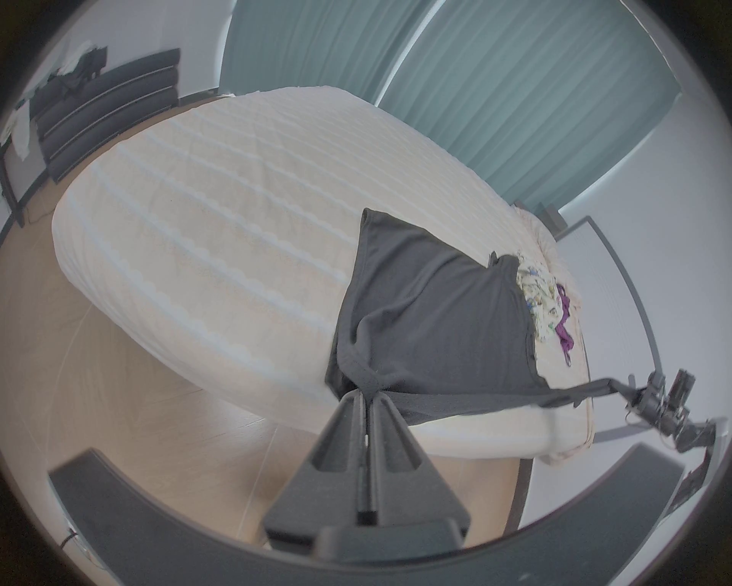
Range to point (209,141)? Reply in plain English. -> In this image, the depth of point (209,141) is roughly 290 mm.
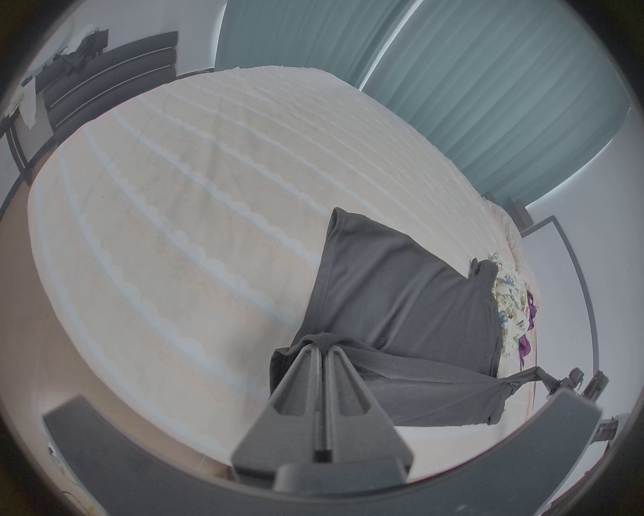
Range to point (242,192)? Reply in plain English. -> In this image, the depth of point (242,192) is roughly 212 mm.
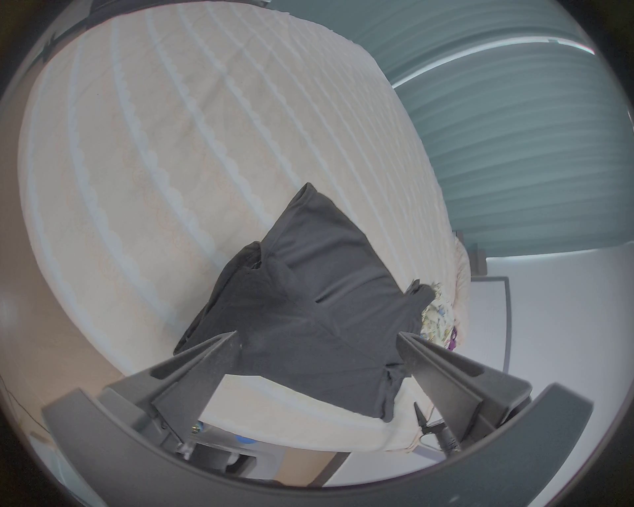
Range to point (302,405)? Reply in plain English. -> In this image, the depth of point (302,405) is roughly 213 mm.
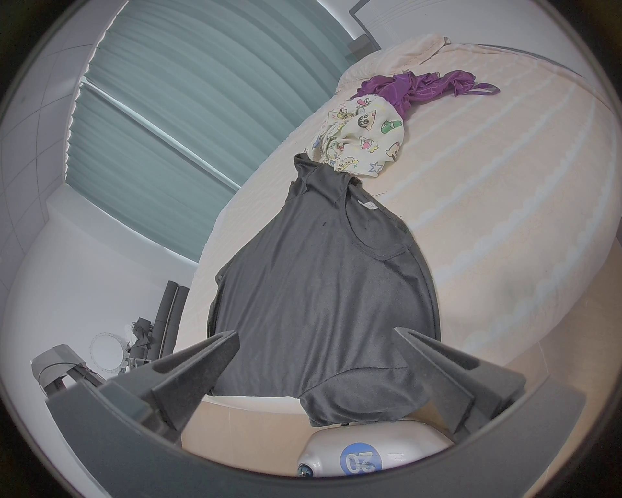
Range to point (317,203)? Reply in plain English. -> In this image, the depth of point (317,203) is roughly 371 mm.
